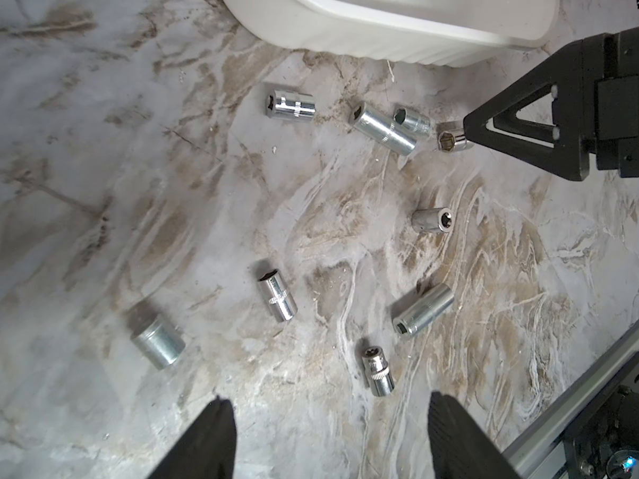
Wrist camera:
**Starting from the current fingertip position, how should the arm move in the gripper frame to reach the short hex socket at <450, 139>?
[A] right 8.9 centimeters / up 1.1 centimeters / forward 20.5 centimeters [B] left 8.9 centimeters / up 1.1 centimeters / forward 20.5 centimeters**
[A]

